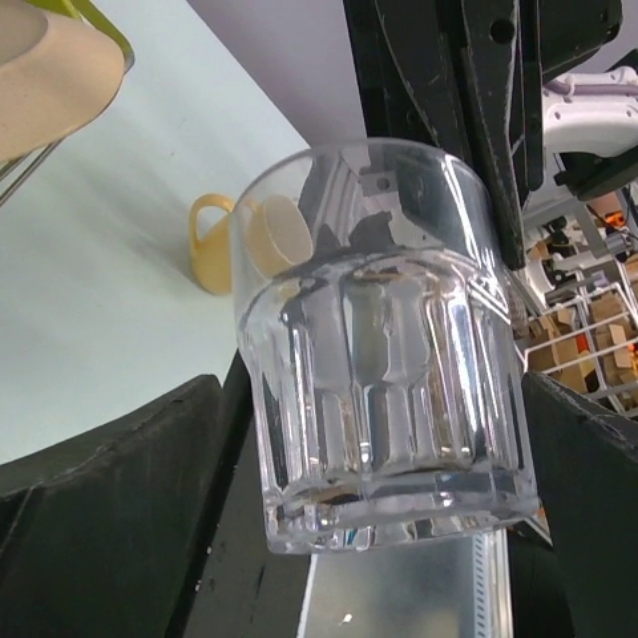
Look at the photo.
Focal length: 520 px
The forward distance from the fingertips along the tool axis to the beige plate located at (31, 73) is 18 cm.
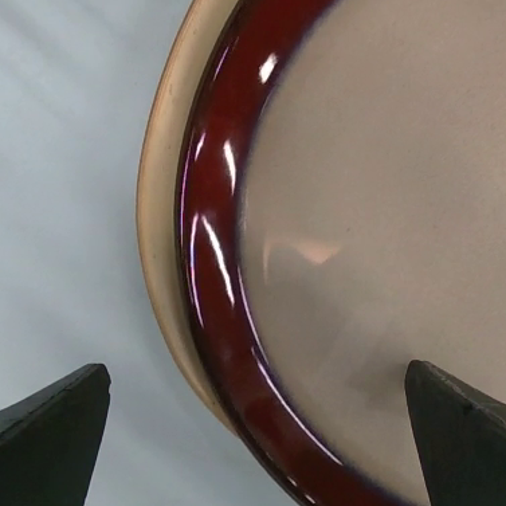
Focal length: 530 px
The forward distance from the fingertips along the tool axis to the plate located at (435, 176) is 4 cm.
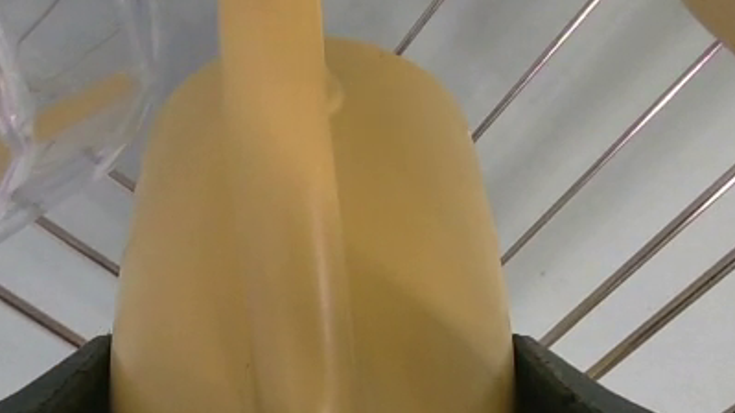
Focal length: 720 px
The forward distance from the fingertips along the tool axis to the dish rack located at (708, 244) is 6 cm.
